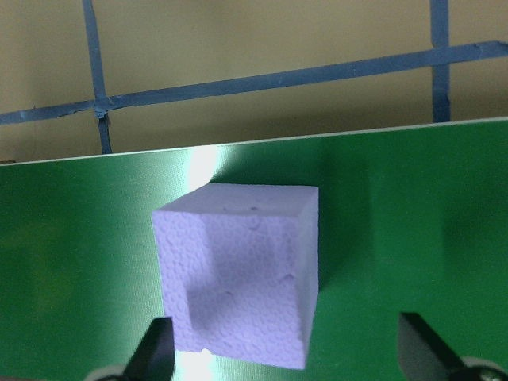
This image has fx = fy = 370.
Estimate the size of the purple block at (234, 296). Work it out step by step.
True size: about 7.9 cm
Endpoints: (234, 359), (235, 184)
Size in pixels = sqrt((235 - 234)^2 + (359 - 184)^2) = 175 px
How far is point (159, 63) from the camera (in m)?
0.264
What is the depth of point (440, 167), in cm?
16.6
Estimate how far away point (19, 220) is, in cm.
22.8
